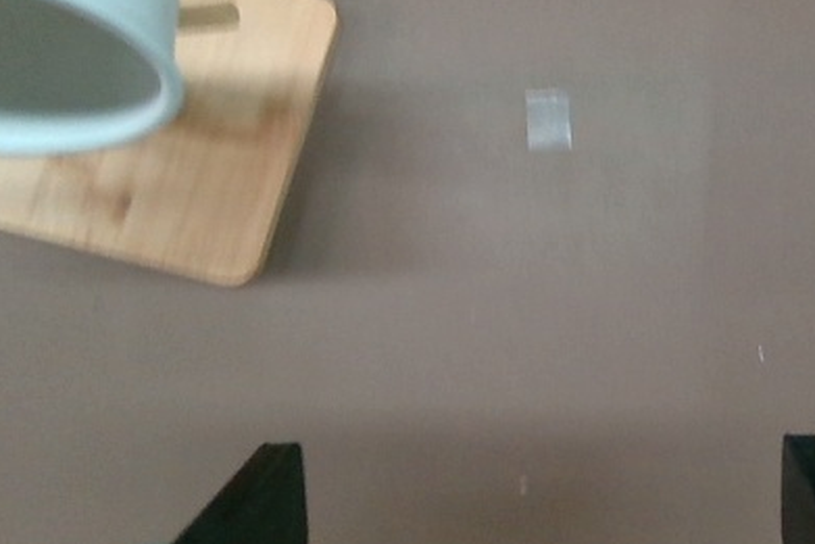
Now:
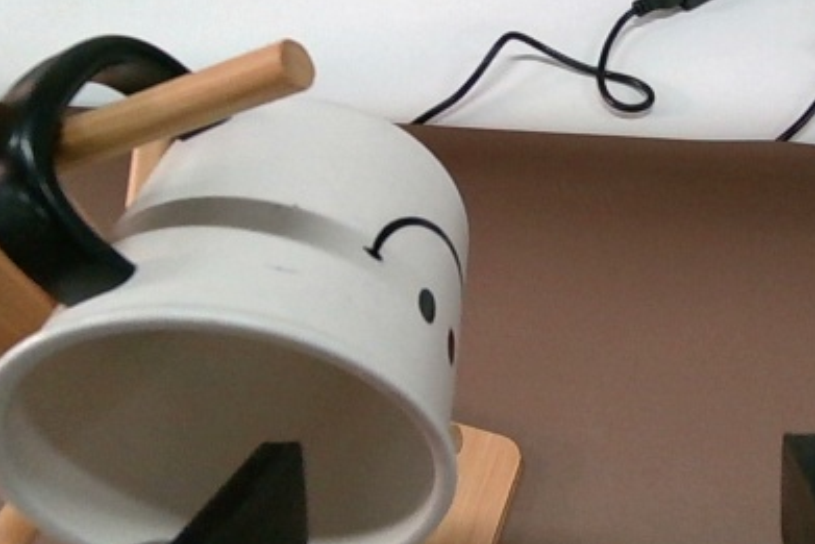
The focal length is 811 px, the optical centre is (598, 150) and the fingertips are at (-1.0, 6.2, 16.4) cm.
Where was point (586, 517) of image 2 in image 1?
[404, 65]
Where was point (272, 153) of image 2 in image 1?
out of view
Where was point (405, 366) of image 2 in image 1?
out of view
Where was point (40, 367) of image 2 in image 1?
out of view
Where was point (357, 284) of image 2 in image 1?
out of view
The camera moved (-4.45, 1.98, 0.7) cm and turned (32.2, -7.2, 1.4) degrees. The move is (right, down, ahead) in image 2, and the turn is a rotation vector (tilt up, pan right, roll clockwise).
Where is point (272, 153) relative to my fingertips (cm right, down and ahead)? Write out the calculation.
In image 1: out of view, so can't triangulate
Depth by eye: about 18.7 cm
Right of the camera = (x - centre x) * depth / focal length = (272 - 598) * 18.7 / 811 = -7.5 cm
Down from the camera = (y - centre y) * depth / focal length = (153 - 150) * 18.7 / 811 = 0.1 cm
Offset = (right, down, depth) - fingertips = (-7.5, 0.1, 18.7) - (-1.0, 6.2, 16.4) = (-6.5, -6.1, 2.3) cm
If I closed now, would that point be between the fingertips? no
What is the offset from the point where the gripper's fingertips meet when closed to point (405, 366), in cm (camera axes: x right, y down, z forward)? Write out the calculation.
In image 1: out of view, so can't triangulate
Depth by eye: about 16.3 cm
Right of the camera = (x - centre x) * depth / focal length = (405 - 598) * 16.3 / 811 = -3.9 cm
Down from the camera = (y - centre y) * depth / focal length = (366 - 150) * 16.3 / 811 = 4.3 cm
Offset = (right, down, depth) - fingertips = (-3.9, 4.3, 16.3) - (-1.0, 6.2, 16.4) = (-2.9, -1.9, -0.1) cm
If I closed now, would that point be between the fingertips? no
